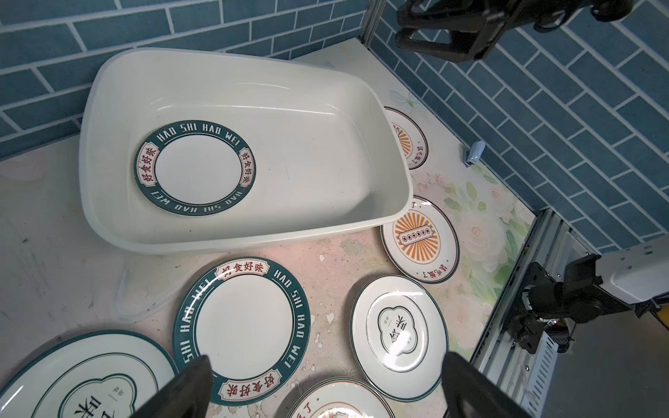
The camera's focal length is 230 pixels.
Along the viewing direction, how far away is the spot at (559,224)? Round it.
0.65 m
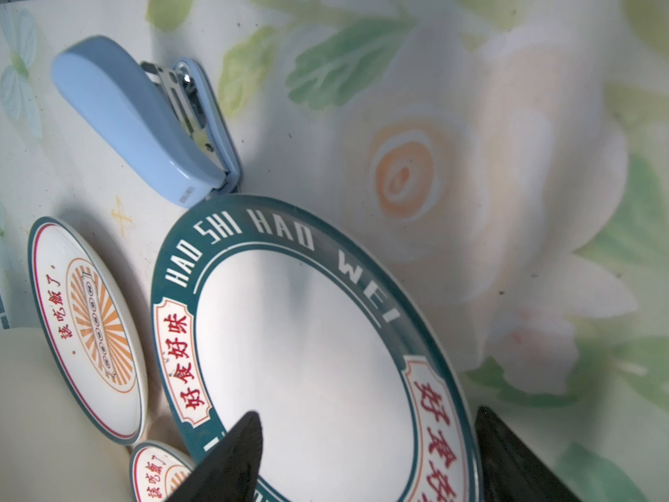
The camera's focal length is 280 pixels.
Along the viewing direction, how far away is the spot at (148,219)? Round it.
0.19 m
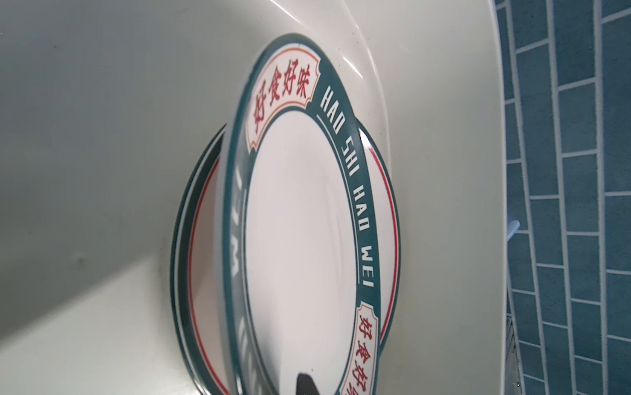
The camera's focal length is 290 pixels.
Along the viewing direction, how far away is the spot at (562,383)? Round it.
0.64 m
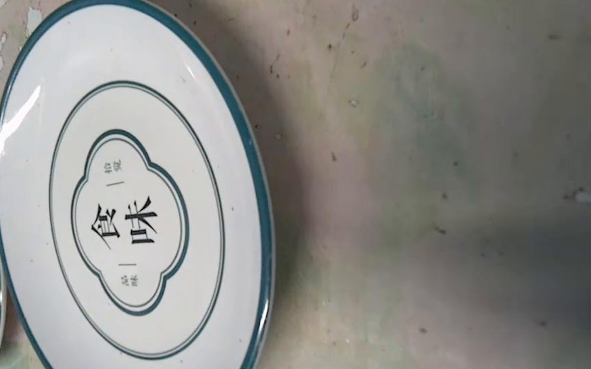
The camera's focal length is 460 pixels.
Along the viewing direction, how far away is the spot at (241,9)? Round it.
0.17 m
